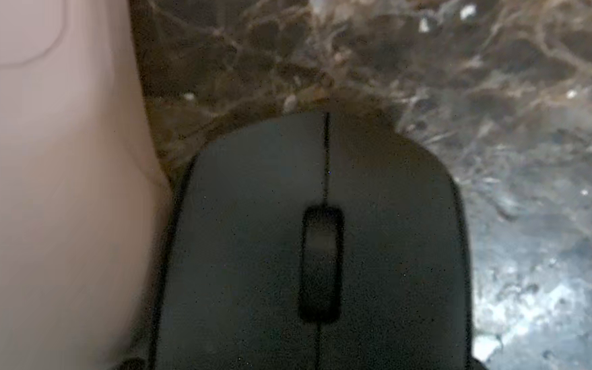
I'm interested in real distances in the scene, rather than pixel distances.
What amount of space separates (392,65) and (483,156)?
0.027 metres

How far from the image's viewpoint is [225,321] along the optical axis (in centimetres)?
7.7

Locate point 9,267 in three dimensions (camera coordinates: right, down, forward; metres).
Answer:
(-0.040, 0.010, 0.065)

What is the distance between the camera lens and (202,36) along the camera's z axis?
0.088 m

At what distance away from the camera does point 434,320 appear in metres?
0.079

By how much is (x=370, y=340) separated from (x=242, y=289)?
2.2cm

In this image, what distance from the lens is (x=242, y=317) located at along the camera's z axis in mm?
77

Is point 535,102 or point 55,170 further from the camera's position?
point 535,102

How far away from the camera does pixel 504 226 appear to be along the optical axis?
10.0cm

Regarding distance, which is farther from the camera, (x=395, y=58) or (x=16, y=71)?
(x=395, y=58)

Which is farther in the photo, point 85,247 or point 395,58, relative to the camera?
point 395,58

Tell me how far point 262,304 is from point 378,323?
0.019 meters

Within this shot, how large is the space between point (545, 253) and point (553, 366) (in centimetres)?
2.6

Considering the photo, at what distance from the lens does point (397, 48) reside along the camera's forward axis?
0.090 metres

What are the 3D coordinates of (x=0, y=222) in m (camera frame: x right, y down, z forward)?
(-0.040, 0.004, 0.062)

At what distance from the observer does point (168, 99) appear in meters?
0.091

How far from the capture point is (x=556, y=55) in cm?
9.1

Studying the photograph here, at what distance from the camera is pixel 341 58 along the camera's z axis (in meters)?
0.090

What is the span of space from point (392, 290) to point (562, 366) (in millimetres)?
59

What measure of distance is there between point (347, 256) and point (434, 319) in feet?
0.058

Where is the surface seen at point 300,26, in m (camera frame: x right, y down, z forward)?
(0.001, -0.030, 0.088)
